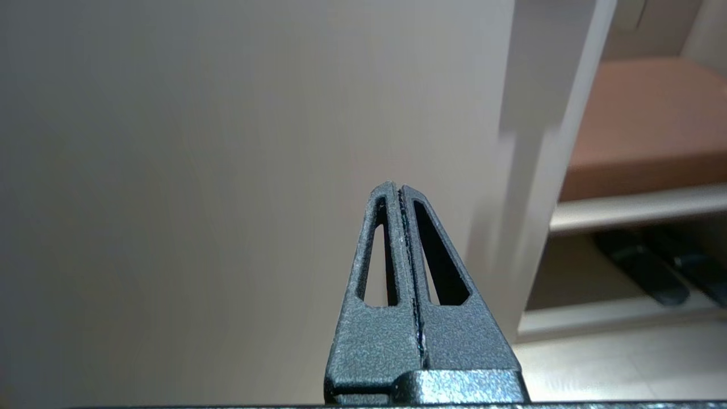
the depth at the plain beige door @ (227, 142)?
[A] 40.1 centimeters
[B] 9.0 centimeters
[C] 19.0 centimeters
A

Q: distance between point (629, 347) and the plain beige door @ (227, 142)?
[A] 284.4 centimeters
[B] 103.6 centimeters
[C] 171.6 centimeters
B

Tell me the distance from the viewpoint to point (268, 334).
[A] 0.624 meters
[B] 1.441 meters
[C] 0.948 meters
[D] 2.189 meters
A

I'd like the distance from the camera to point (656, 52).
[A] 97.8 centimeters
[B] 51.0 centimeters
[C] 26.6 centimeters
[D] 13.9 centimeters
A

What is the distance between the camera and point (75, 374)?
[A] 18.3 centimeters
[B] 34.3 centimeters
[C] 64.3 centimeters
C

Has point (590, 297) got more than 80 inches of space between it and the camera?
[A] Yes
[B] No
B

